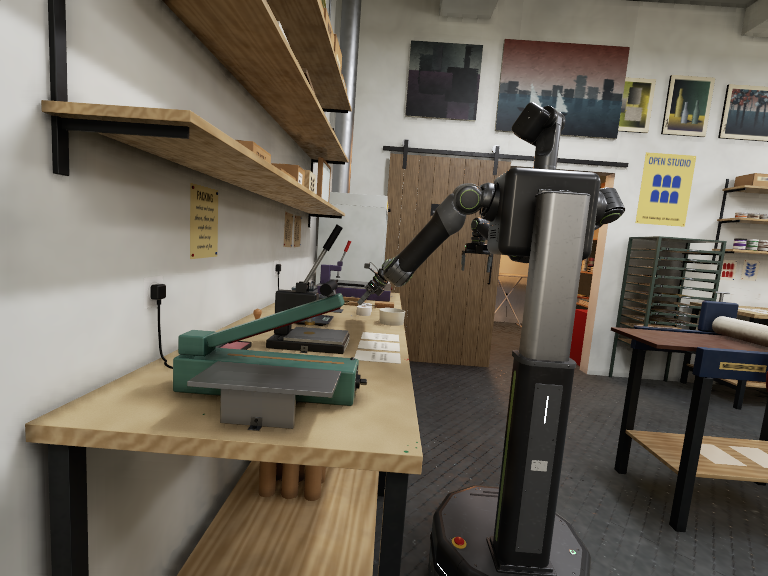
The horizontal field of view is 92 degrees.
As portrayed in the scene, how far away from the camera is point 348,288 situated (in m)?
2.350

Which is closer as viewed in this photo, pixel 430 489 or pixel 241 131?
pixel 241 131

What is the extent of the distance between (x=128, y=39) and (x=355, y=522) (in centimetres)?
156.0

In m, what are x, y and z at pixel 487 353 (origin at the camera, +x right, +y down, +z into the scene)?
(1.086, 0.687, 3.913)

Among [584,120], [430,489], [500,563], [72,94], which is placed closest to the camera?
[72,94]

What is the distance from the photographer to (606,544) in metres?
1.616

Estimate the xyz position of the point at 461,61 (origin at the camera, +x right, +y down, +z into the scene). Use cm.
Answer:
(75.4, -220.4, 362.8)

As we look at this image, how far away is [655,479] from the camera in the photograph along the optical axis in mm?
2132

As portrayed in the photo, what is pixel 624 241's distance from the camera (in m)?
3.823

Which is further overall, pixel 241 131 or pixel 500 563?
pixel 241 131

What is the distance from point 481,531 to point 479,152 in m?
3.340

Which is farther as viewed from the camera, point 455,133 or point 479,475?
point 455,133

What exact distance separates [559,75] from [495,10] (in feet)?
2.887

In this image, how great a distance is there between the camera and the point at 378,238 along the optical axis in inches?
114.74

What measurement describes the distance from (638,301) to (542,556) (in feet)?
10.719

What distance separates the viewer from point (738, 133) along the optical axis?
11.994 ft

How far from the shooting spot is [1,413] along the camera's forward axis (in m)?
0.613

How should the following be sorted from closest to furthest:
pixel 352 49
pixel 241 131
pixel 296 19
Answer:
pixel 241 131, pixel 296 19, pixel 352 49

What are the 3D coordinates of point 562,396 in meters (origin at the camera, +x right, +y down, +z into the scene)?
(0.513, 0.312, 1.072)

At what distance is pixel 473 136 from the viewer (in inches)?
147.22

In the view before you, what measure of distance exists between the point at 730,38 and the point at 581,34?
142.0 centimetres

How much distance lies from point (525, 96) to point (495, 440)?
318.7cm

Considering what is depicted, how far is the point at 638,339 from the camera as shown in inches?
71.54
